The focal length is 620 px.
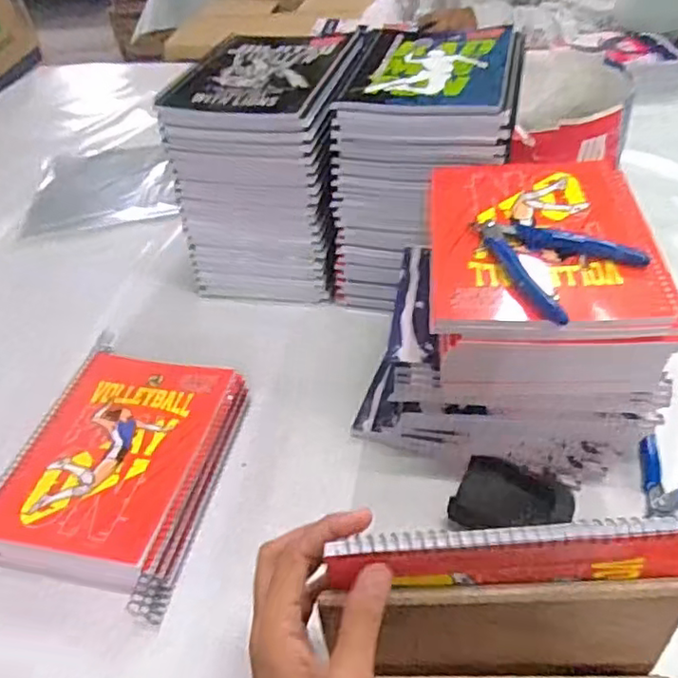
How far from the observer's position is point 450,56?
0.588 m

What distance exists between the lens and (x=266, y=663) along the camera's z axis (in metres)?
0.299

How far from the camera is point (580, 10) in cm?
104.6

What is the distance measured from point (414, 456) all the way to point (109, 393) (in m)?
0.279

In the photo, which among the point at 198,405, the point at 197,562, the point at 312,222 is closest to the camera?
the point at 197,562

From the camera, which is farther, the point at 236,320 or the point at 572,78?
the point at 572,78

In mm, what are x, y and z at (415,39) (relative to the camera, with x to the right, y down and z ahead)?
(78, -307, 631)

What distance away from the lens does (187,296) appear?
27.77 inches

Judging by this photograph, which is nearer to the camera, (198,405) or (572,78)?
(198,405)

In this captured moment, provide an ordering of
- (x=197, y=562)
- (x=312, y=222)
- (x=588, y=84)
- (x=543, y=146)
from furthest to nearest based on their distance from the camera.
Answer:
(x=588, y=84) > (x=543, y=146) > (x=312, y=222) > (x=197, y=562)

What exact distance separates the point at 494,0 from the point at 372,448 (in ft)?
2.910

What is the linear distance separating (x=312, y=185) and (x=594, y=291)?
0.287 m

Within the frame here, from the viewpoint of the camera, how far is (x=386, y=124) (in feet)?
1.773

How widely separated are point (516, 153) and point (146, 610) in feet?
1.945

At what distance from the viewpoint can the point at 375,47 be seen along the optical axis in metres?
0.624

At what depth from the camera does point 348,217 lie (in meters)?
0.601

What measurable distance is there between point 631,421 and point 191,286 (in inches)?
18.95

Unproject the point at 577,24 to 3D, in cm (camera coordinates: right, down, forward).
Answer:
(40.4, -53.2, 104.0)

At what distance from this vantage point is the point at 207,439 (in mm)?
516

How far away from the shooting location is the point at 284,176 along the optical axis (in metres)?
0.580

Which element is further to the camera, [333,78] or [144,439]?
[333,78]

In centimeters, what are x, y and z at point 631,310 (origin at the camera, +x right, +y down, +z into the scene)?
(18.6, -1.8, 39.0)

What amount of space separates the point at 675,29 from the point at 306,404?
2531mm
